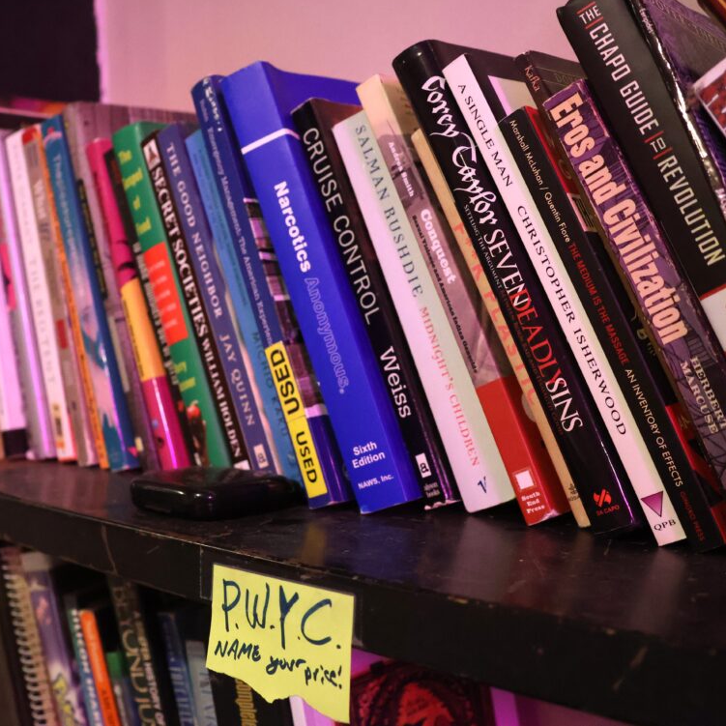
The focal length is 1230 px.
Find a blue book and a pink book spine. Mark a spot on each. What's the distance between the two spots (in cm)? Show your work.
Blue book: at (318, 279), depth ≈ 58.2 cm
Pink book spine: at (139, 320), depth ≈ 69.6 cm
Difference across the image ≈ 10.4 cm
Depth difference = 69.6 − 58.2 = 11.4 cm
Straight-line distance = √(difference across the image² + depth difference²) = √(10.4² + 11.4²) = 15.4 cm
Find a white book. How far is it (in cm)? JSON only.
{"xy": [566, 305], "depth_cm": 51.1}
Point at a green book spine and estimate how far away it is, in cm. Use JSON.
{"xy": [170, 295], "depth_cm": 66.7}
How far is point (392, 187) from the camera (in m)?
0.569
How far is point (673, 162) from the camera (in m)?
0.475
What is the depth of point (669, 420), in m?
0.486
